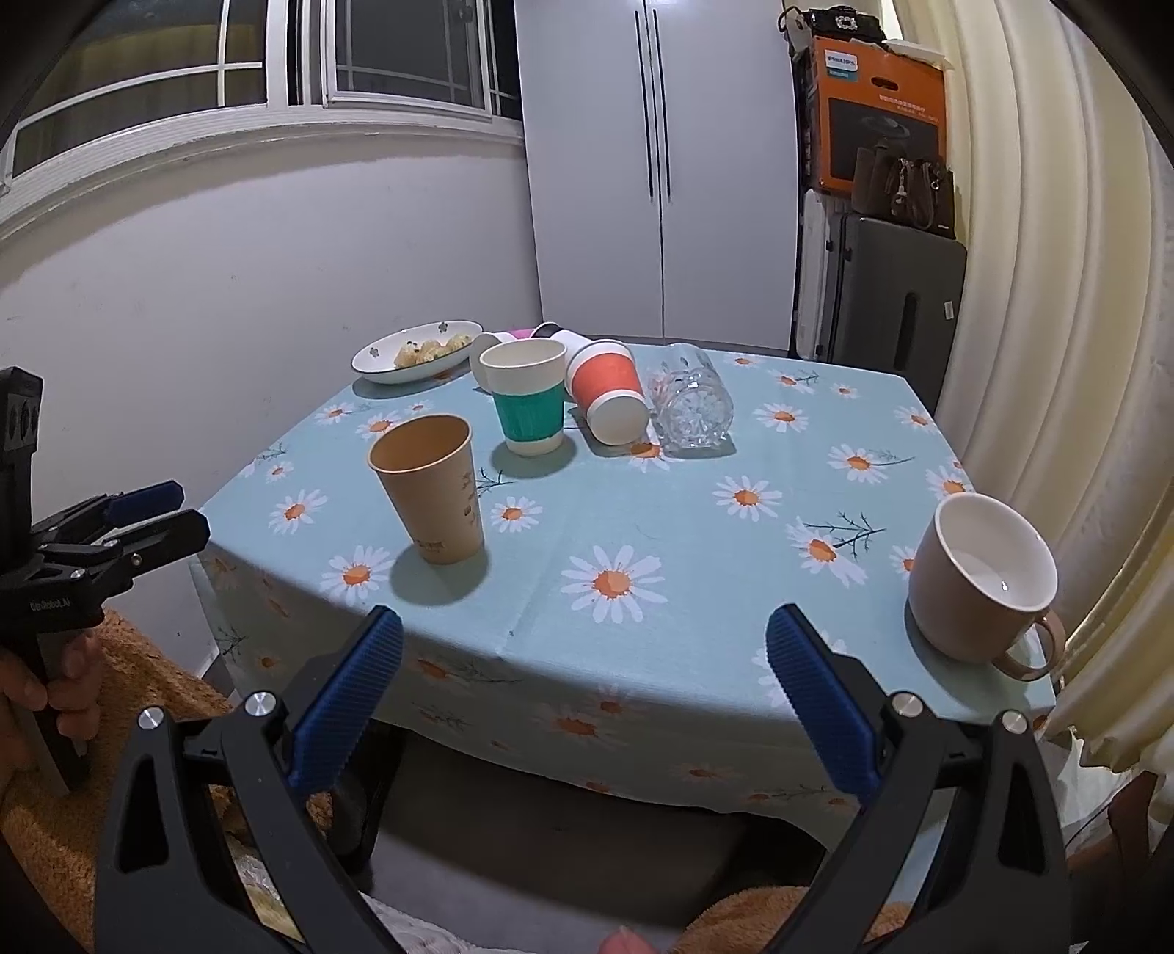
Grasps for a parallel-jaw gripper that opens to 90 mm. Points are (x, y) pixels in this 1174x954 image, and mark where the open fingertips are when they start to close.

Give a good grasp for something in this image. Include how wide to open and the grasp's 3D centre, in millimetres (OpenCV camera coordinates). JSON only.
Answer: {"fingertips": [[369, 499], [492, 458]], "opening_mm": 90, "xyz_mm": [-102, -6, 294]}

